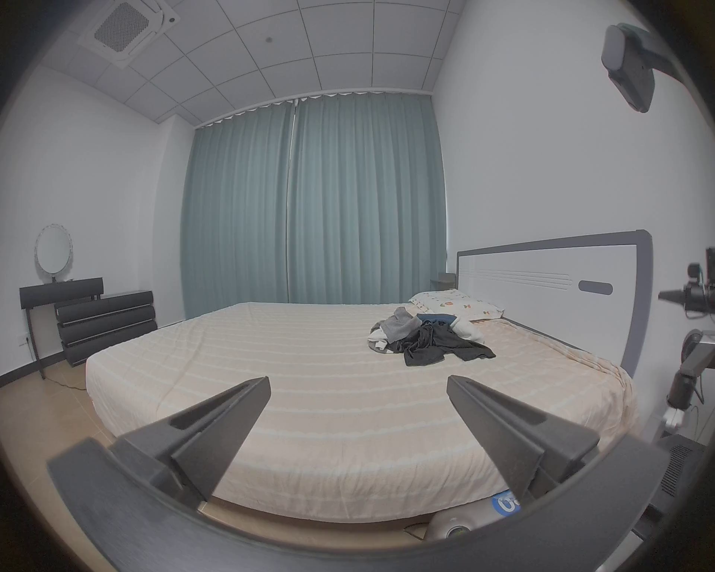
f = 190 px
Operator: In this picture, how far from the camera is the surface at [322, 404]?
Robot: 42.9 centimetres.
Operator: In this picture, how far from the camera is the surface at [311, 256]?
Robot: 199.8 centimetres.
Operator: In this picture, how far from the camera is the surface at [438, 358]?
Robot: 63.1 centimetres.
